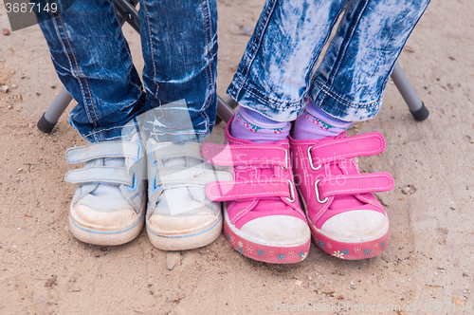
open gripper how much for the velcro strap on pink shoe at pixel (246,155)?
approx. 0.020 m
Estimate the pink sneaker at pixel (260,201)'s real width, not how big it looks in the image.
approx. 0.071 m
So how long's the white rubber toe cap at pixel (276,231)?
approx. 0.066 m
